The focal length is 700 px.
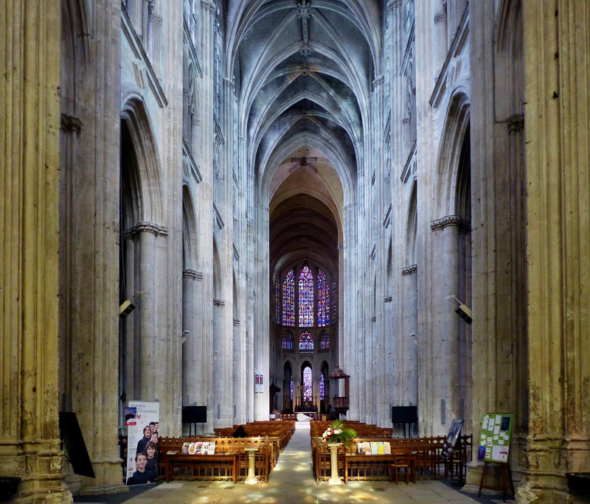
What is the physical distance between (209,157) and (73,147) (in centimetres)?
1395

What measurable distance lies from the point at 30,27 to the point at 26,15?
179mm

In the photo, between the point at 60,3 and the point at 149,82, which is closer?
the point at 60,3

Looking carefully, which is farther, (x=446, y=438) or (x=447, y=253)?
(x=447, y=253)

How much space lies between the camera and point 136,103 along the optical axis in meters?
18.3

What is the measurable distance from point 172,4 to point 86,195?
10181 millimetres

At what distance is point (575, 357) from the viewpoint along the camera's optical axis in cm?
977

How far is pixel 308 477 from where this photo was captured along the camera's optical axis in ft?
56.0

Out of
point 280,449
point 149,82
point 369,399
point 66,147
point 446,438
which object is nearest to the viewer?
point 66,147

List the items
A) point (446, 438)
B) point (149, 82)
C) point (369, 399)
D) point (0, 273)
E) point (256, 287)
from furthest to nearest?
point (256, 287) → point (369, 399) → point (149, 82) → point (446, 438) → point (0, 273)

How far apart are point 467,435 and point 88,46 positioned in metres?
12.2

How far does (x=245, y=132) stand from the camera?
43906mm

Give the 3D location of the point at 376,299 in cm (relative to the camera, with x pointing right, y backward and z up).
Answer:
(423, -3619, -247)

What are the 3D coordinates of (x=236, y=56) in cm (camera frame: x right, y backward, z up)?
(-352, -4181, 1174)

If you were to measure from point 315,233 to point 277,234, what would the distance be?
498cm

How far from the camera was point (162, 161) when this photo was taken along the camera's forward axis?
814 inches

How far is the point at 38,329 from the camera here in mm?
9484

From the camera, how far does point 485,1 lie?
14070 mm

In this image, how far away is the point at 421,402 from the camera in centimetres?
2169

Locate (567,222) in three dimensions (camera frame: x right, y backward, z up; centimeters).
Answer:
(394, -1009, 43)

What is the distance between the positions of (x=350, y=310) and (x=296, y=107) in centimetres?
1557

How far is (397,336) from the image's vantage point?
27172 mm

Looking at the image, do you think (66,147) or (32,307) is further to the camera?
(66,147)
